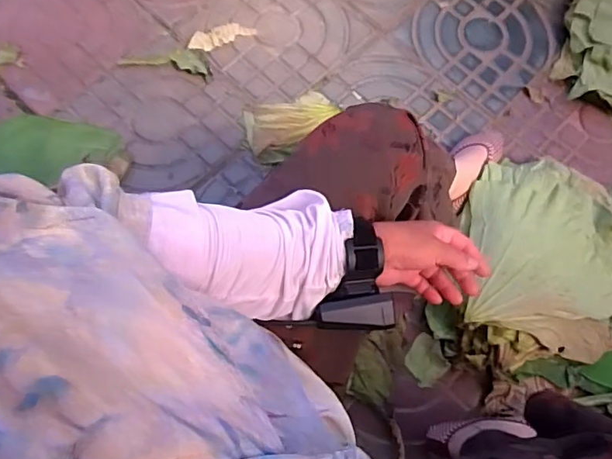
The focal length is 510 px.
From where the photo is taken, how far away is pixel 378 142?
0.50 metres

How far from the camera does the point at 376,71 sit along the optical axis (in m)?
1.01

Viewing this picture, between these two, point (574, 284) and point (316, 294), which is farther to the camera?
point (574, 284)

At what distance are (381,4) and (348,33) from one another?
4.62 inches

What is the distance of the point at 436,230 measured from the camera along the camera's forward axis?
48.2cm

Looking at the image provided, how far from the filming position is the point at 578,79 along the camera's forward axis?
3.202ft

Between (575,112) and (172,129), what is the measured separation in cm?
78.6

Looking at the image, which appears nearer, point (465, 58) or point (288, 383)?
point (288, 383)

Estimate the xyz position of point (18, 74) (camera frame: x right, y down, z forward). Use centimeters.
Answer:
(-54.5, -29.7, 104.0)

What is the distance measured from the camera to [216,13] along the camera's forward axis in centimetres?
107.1

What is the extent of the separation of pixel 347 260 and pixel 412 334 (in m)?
0.43

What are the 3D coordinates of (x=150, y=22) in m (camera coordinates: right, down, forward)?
(-0.311, -0.421, 1.080)

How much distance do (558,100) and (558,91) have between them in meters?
0.02

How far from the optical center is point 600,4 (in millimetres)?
1002

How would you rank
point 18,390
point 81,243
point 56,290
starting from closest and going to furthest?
point 18,390 < point 56,290 < point 81,243

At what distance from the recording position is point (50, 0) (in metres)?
1.12

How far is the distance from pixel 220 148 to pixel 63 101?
314mm

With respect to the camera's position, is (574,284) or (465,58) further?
(465,58)

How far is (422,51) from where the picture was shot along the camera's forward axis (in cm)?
102.5

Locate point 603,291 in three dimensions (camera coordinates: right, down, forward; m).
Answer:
(0.486, 0.100, 0.787)

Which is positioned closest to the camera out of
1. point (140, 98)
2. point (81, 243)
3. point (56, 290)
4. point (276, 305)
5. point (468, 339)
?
point (56, 290)

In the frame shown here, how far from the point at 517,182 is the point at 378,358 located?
379 millimetres

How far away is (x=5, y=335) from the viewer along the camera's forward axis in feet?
0.62
